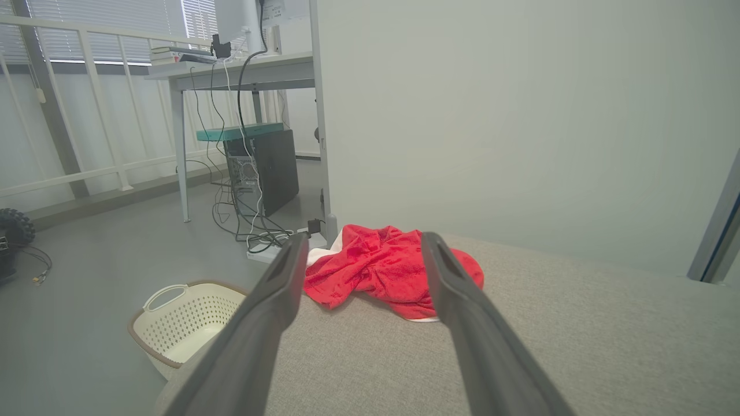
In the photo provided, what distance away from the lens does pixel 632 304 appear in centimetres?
30.9

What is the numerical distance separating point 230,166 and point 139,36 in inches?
46.34

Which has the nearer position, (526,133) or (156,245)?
(526,133)

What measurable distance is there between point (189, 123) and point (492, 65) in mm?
2162

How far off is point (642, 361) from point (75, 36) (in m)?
2.472

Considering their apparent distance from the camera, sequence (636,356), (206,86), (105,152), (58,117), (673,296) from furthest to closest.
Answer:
1. (105,152)
2. (58,117)
3. (206,86)
4. (673,296)
5. (636,356)

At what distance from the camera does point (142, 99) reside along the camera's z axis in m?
1.781

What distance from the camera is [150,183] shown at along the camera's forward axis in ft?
6.334

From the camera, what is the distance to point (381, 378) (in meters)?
0.250

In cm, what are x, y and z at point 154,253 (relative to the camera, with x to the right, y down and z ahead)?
(-97.2, 15.1, 123.8)

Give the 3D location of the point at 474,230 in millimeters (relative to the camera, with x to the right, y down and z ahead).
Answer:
(278, 27, 762)

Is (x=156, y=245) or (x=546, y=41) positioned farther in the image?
(x=156, y=245)

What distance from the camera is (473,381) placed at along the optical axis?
0.207 ft

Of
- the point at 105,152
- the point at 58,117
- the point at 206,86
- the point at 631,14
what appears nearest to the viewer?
the point at 631,14

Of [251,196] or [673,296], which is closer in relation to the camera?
[673,296]

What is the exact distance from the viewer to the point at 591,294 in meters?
0.332

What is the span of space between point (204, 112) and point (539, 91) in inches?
90.61

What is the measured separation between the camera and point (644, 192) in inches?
22.67

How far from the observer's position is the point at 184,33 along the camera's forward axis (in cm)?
196.1

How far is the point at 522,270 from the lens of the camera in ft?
1.285

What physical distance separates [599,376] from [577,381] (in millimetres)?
21

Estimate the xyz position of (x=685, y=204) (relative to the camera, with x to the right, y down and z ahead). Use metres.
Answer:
(0.649, -0.033, 0.549)

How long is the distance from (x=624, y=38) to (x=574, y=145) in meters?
0.214
